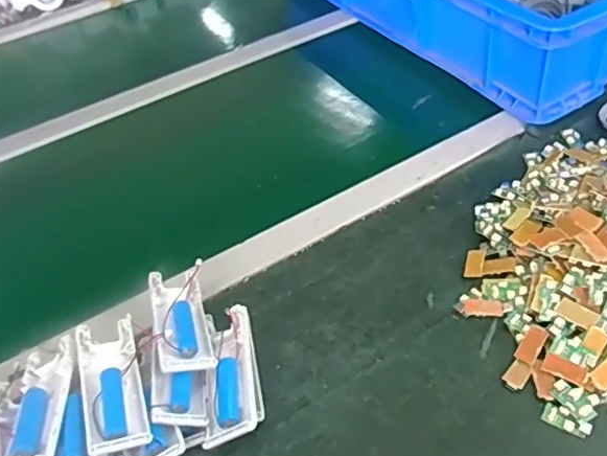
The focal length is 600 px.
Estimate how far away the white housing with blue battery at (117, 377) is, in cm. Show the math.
Edges: (83, 325), (106, 454)
Actual size: about 9.2 cm
Size in the image = sqrt((106 - 83)^2 + (454 - 325)^2) = 131 px
Distance = focal length * actual size / size in the image = 600 * 9.2 / 131 = 42.1 cm
